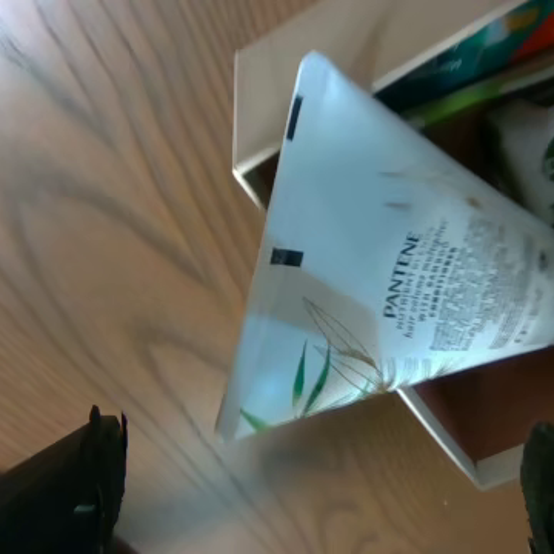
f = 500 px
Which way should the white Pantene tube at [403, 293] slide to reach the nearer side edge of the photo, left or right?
right
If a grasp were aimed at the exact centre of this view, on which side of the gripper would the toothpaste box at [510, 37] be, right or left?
right
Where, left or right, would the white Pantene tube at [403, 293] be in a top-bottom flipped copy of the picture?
right
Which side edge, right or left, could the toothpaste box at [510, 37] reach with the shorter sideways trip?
right
